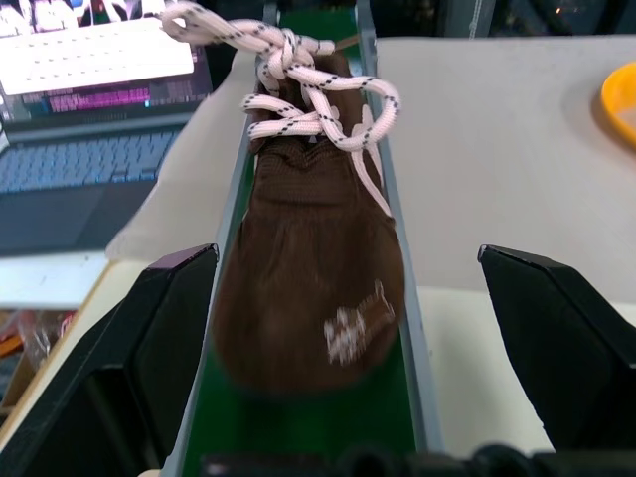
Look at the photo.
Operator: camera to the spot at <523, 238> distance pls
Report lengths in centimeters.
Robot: 26.0
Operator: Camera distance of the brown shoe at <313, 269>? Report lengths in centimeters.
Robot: 13.3
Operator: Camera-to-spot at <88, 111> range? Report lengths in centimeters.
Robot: 53.3
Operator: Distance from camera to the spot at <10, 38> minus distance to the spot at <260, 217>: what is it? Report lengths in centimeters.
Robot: 34.6
